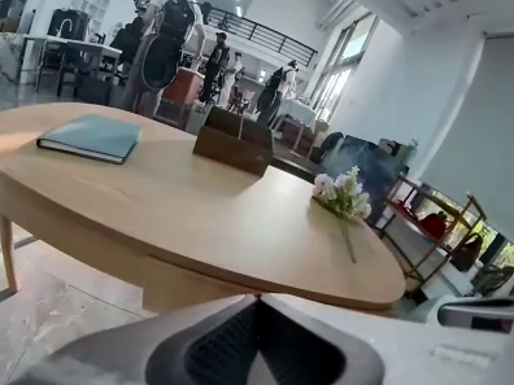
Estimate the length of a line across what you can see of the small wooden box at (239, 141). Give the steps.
Actual size ≈ 18.1 cm
Edge pixels: (202, 128), (273, 153)
Size in the image = √((273 - 202)² + (153 - 128)²) = 75 px
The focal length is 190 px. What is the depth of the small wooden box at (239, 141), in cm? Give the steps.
Distance from the camera = focal length × actual size / size in the image = 190 × 18.1 / 75 = 45.9 cm
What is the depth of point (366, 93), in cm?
248.8
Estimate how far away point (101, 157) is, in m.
0.255
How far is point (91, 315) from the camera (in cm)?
38.7
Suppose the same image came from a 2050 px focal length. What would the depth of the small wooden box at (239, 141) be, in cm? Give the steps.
Distance from the camera = focal length × actual size / size in the image = 2050 × 18.1 / 75 = 494.7 cm
